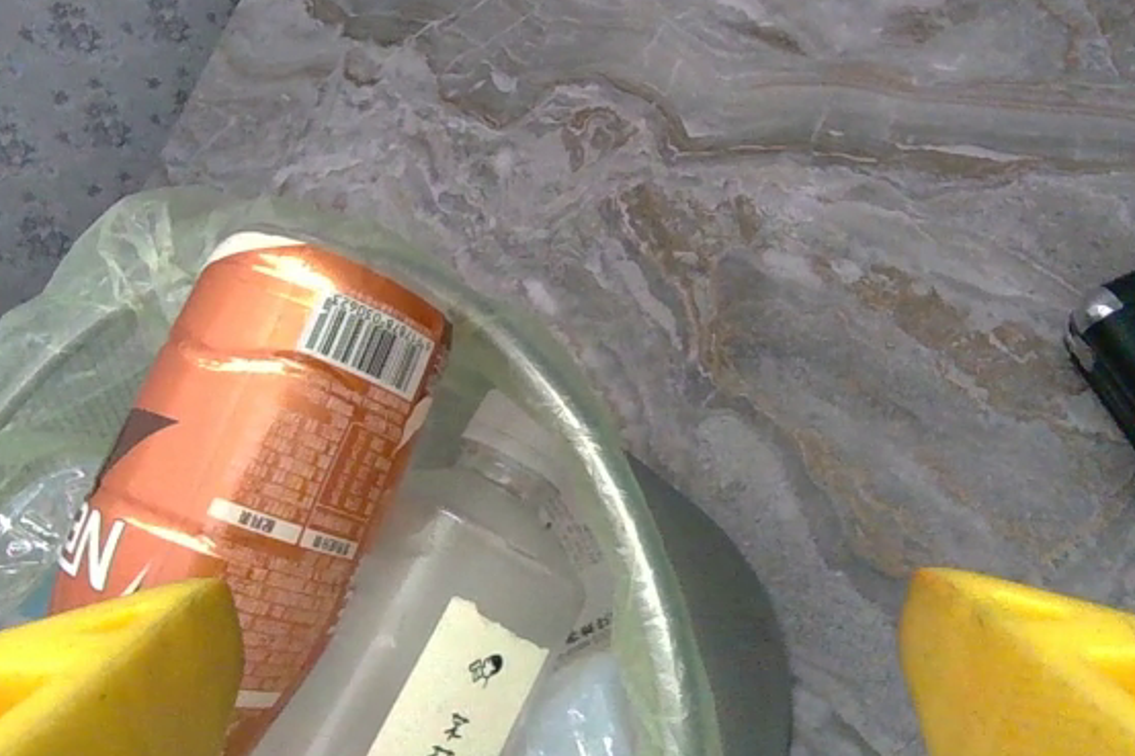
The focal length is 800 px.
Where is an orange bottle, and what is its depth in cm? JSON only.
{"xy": [253, 472], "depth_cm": 15.0}
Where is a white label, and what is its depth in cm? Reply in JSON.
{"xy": [443, 738], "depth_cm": 17.7}
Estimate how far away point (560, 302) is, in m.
0.511
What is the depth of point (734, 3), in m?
0.536
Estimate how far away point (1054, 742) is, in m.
0.067
